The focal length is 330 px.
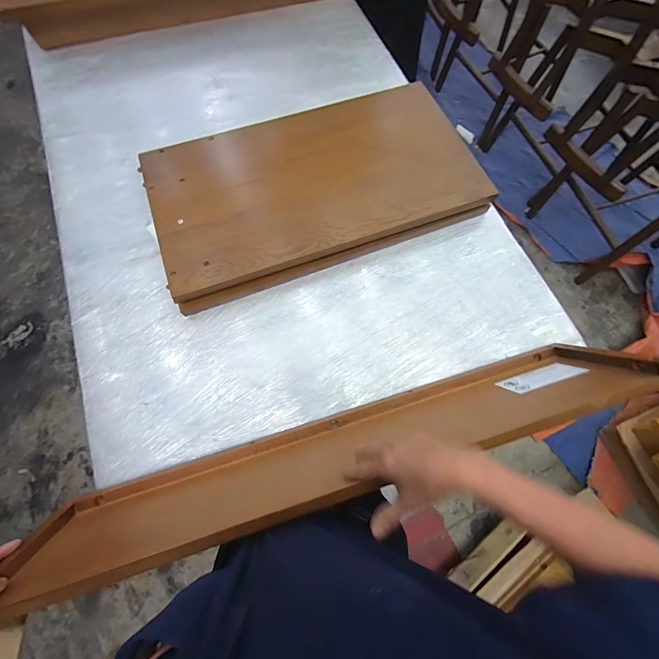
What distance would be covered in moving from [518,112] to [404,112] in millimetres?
1326

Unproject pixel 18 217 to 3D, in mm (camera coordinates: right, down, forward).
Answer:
(-1797, -647, 1881)

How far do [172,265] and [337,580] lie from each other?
62.0 centimetres

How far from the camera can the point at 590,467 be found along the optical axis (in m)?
1.337

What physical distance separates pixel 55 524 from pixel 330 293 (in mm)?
611

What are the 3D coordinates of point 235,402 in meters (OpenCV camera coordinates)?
(-0.185, 0.143, 0.640)

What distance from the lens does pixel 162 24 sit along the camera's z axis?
1012 mm

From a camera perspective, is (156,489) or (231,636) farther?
(156,489)

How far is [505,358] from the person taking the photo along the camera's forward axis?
675mm

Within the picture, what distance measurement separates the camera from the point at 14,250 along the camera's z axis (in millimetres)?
1816

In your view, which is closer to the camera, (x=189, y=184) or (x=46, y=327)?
(x=189, y=184)

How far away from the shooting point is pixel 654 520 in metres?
1.195

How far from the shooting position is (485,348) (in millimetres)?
681

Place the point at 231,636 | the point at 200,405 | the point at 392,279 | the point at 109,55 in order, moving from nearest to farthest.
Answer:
the point at 231,636 < the point at 200,405 < the point at 392,279 < the point at 109,55

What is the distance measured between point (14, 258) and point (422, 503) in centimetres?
245.6

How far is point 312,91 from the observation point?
89.0cm

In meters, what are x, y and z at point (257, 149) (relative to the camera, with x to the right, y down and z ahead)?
(-0.181, -0.452, 0.816)

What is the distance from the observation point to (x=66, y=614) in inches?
47.85

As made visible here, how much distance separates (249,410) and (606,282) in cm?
186.5

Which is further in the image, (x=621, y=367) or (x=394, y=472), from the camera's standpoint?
(x=621, y=367)

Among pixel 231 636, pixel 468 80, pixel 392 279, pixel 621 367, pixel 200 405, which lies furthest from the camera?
pixel 468 80

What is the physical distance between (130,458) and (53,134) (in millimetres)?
919

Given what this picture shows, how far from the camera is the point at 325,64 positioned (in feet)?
3.010
